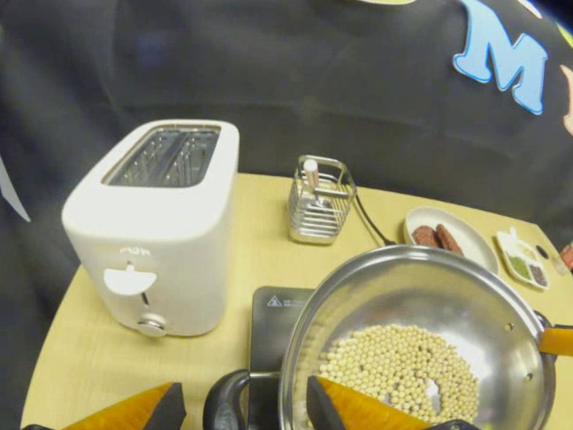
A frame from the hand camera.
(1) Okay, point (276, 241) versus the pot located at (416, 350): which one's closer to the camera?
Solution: That would be the pot located at (416, 350).
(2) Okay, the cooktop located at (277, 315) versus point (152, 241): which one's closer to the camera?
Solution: That would be point (152, 241).
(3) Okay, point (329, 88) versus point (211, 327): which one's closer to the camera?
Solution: That would be point (211, 327).
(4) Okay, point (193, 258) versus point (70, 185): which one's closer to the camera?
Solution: That would be point (193, 258).
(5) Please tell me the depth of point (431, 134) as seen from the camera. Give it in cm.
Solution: It's roughly 56.2 cm from the lens.
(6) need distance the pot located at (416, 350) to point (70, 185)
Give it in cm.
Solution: It's about 73.6 cm.
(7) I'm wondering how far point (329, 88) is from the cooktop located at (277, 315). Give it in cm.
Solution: Looks like 45.5 cm.
